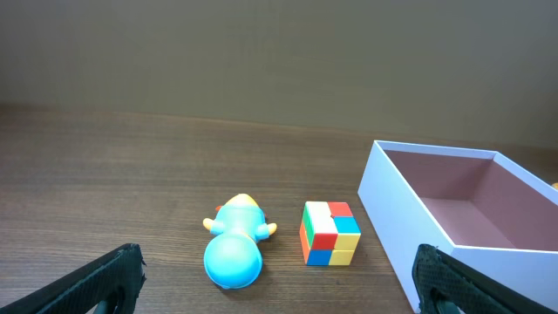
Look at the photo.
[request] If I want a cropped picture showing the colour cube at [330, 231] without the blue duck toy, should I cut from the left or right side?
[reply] Left.
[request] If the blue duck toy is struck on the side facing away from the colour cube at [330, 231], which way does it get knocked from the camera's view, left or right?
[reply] Right.
